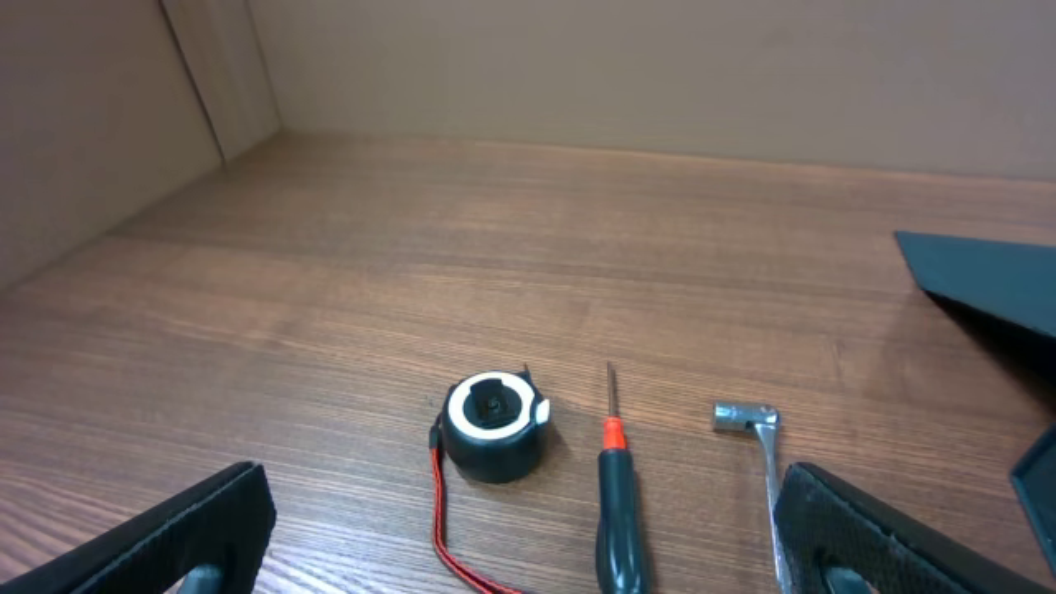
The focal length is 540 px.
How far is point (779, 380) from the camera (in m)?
0.322
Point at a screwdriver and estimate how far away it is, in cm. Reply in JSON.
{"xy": [621, 561], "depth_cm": 21.9}
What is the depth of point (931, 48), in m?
0.475
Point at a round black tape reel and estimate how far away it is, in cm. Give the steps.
Position in the image: (497, 410)
Opposite edges: (495, 372), (495, 482)
Apparent size = 482 − 372 = 110 px
Actual size ≈ 5.6 cm
Distance from the camera = focal length × actual size / apparent size = 540 × 5.6 / 110 = 27.5 cm
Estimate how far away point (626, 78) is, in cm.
56.0
